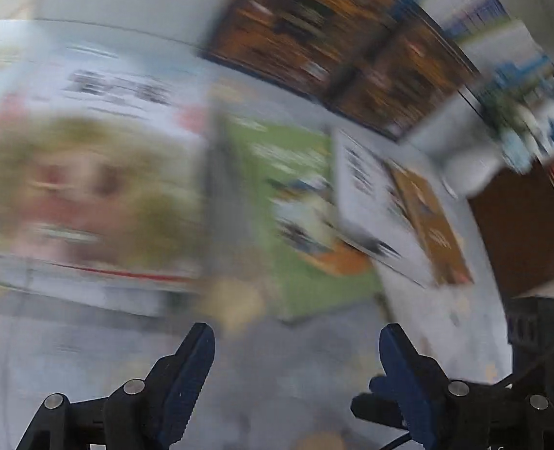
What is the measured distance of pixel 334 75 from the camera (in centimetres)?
40.6

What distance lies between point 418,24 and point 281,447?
512mm

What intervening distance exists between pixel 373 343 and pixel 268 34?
396 millimetres

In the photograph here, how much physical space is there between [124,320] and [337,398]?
0.186 m

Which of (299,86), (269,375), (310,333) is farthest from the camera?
(299,86)

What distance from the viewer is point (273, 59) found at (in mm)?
374

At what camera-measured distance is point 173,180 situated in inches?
7.98

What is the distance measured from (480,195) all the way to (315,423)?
697 mm

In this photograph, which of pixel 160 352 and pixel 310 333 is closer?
pixel 160 352

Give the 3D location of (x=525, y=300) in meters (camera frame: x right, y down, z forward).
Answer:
(0.168, 0.048, 0.145)

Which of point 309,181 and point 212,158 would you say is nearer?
point 212,158

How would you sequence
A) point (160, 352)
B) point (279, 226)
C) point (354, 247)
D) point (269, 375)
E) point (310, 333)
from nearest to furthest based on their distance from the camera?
point (160, 352), point (269, 375), point (310, 333), point (279, 226), point (354, 247)

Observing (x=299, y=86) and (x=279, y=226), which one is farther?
(x=299, y=86)

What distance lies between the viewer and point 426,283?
0.365 m

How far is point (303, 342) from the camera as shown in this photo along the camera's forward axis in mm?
236

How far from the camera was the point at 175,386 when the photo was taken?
2.78 inches

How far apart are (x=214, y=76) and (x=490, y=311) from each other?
0.644 m

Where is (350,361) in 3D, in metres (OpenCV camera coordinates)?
(0.067, 0.125, 0.249)

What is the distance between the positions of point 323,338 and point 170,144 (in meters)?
0.207

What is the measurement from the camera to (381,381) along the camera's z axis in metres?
0.204

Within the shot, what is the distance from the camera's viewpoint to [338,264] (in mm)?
295

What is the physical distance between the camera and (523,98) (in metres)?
0.442

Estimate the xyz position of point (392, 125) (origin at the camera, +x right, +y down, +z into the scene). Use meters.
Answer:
(0.210, -0.188, 0.500)
